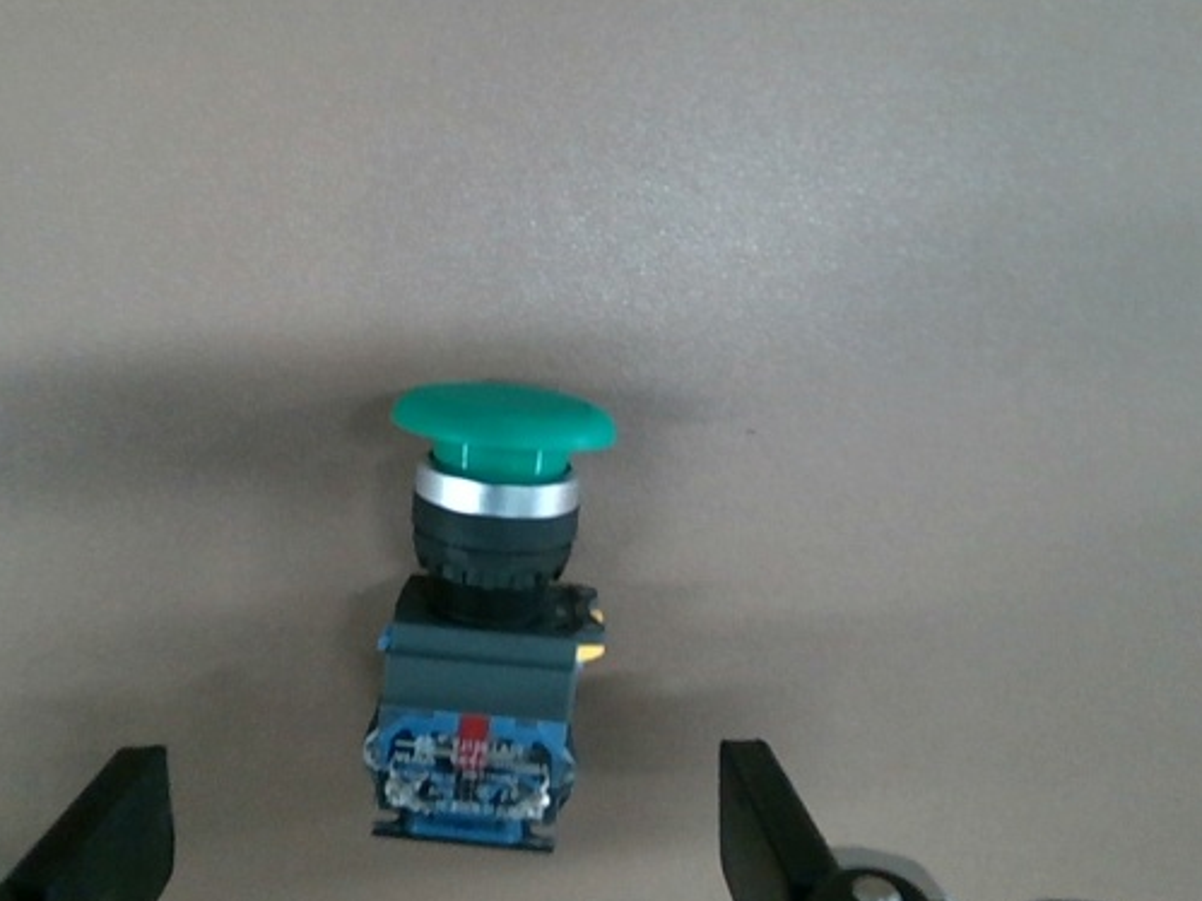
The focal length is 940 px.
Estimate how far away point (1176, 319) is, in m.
0.181
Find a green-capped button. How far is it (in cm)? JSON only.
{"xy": [504, 434], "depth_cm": 15.9}
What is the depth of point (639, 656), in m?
0.189
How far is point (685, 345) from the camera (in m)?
0.182
